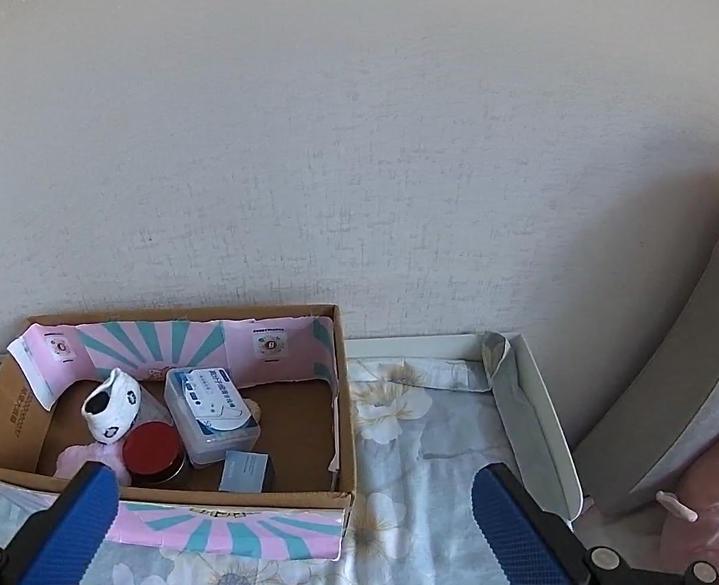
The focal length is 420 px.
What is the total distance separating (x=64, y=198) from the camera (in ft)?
0.912

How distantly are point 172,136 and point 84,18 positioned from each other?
0.117 m

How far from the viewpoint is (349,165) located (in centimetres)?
29.7

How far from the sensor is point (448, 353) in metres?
0.422

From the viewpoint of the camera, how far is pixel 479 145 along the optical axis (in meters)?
0.294

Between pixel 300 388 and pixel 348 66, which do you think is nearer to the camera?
pixel 348 66

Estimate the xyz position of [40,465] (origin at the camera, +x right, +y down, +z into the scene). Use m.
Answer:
(-0.308, 0.164, 0.298)

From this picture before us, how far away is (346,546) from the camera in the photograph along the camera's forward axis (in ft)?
1.009

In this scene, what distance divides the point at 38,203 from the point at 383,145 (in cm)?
28.4

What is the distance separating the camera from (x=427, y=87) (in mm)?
266

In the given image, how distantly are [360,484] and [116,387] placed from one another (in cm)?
23.8

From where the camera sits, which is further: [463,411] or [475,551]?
[463,411]

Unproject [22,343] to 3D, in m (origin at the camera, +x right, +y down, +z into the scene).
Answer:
(-0.324, 0.040, 0.311)

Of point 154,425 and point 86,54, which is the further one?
point 154,425

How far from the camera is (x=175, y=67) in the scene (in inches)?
9.30

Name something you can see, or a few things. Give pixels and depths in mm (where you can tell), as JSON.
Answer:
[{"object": "white baby shoe", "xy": [114, 405], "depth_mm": 309}, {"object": "floral cloth", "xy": [429, 565], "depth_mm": 301}, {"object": "pink plush toy", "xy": [717, 489]}, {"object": "clear plastic case", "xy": [213, 410]}, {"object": "red-lidded jar", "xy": [153, 450], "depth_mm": 306}, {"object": "cardboard box", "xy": [11, 421], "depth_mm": 283}]

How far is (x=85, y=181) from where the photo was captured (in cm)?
27.4

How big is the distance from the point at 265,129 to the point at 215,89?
45mm
